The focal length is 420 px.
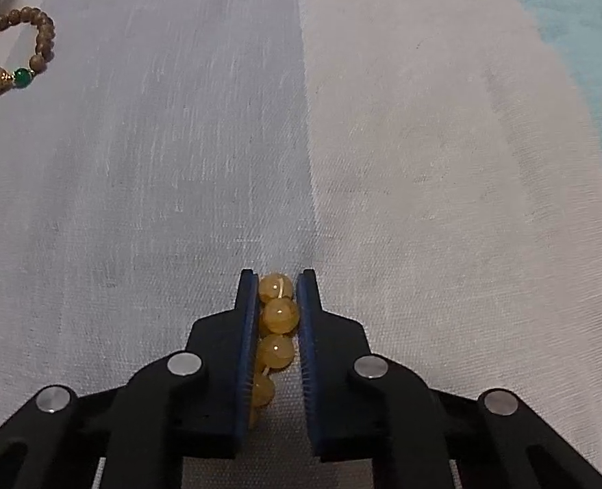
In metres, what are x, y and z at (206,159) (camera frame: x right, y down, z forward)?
(-0.033, -0.030, 0.145)

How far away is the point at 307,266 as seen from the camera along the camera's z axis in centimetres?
13.2

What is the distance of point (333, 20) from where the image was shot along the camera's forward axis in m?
0.185

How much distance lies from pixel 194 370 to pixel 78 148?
110mm

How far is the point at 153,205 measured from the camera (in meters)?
0.135

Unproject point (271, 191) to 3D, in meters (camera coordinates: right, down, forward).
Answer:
(-0.010, -0.018, 0.142)

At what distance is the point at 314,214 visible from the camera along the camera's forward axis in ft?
0.457

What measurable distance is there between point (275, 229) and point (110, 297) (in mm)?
57

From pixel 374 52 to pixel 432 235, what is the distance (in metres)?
0.093

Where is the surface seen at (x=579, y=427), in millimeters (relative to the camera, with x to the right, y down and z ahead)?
(94, 67, 112)

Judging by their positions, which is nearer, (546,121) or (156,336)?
(156,336)

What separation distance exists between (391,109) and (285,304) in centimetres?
9.2

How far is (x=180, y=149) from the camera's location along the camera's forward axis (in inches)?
5.73

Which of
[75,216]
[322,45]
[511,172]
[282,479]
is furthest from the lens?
[322,45]

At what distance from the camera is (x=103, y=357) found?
113 millimetres

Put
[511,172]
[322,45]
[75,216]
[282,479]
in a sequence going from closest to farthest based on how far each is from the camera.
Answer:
[282,479], [75,216], [511,172], [322,45]

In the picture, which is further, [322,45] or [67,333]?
[322,45]

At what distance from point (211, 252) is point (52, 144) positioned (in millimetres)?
81

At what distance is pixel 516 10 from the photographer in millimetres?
209

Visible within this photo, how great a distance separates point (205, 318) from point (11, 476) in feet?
0.188

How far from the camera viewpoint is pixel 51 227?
128 mm

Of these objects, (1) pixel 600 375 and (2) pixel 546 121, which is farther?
(2) pixel 546 121

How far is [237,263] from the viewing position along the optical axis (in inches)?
5.13
